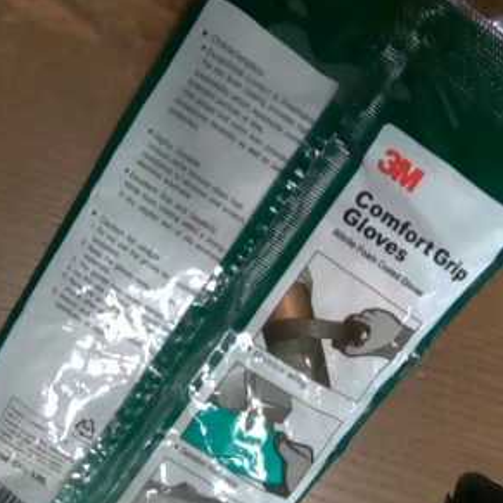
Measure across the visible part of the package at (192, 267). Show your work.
True size ≈ 13.7 cm
Edges: (90, 179), (364, 417)
Size in the image = sqrt((364 - 90)^2 + (417 - 179)^2) = 363 px
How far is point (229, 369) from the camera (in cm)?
21.3
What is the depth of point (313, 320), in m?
0.21
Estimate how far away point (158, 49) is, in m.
0.19
